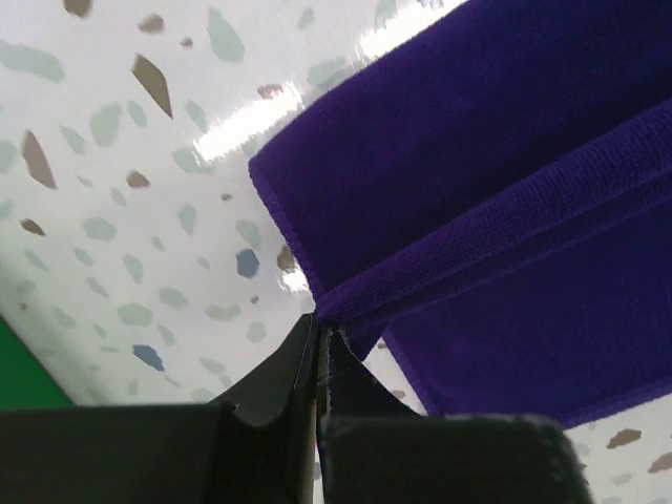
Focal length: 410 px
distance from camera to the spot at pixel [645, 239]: 18 cm
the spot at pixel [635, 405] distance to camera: 21 cm
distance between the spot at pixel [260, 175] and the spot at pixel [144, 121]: 6 cm
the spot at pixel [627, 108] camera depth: 16 cm
